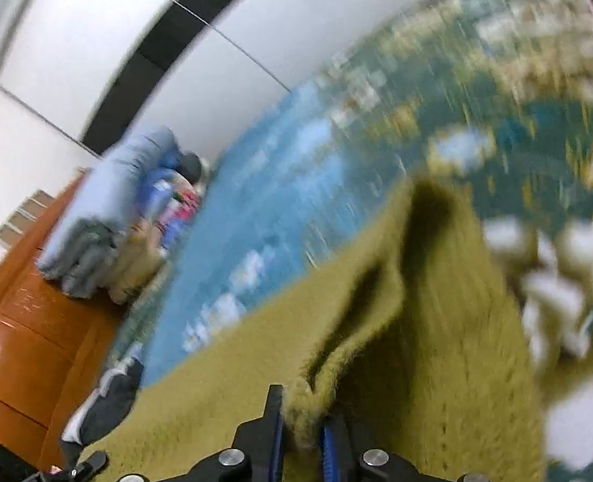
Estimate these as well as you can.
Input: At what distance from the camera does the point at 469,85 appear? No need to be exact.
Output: About 13 inches
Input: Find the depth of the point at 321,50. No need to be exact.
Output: About 58 inches
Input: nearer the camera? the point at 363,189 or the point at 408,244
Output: The point at 408,244
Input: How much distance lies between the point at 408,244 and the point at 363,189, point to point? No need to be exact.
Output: About 7 inches
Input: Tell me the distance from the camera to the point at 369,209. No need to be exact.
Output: About 13 inches
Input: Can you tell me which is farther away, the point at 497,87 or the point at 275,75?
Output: The point at 275,75
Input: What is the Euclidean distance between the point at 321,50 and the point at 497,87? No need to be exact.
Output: About 57 inches
